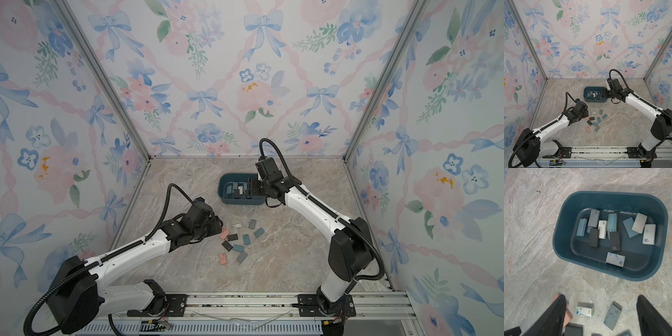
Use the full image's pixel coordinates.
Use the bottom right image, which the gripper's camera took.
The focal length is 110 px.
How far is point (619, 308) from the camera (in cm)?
25.0
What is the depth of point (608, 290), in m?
0.270
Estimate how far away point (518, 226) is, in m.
0.413
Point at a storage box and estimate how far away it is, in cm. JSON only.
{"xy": [562, 235], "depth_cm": 29.4}
